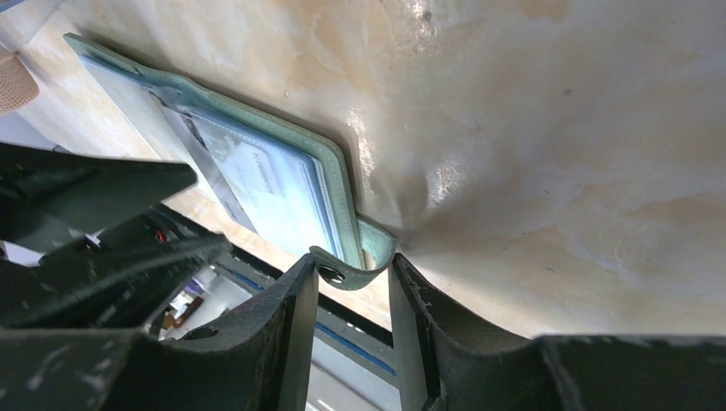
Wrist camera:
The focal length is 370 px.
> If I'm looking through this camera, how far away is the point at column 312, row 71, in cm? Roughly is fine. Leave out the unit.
10
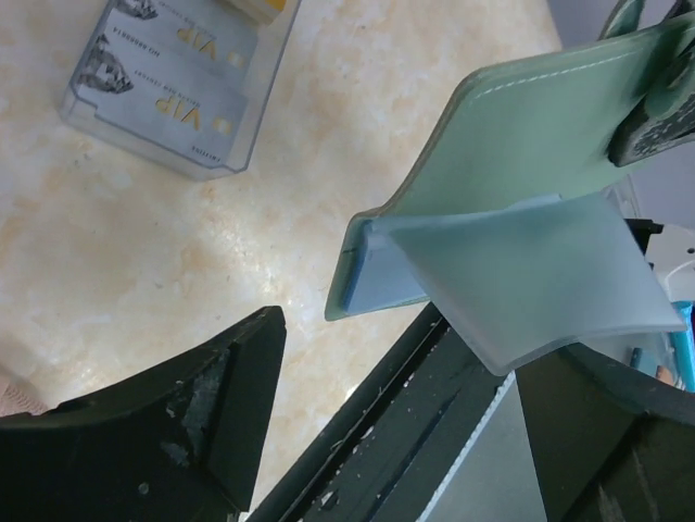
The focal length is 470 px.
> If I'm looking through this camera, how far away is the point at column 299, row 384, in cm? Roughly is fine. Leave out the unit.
38
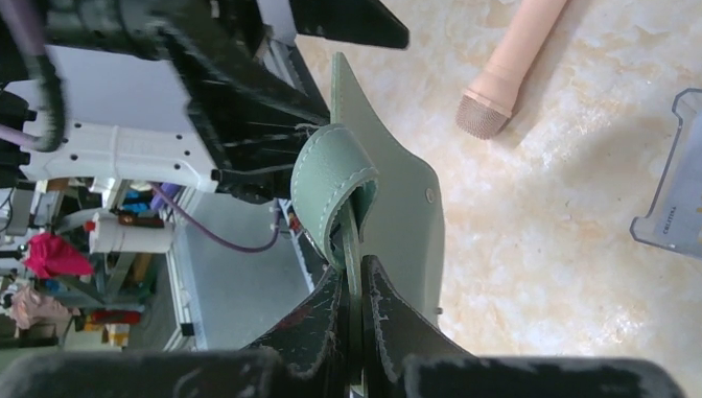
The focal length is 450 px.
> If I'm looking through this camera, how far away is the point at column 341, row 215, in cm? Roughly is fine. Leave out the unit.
13
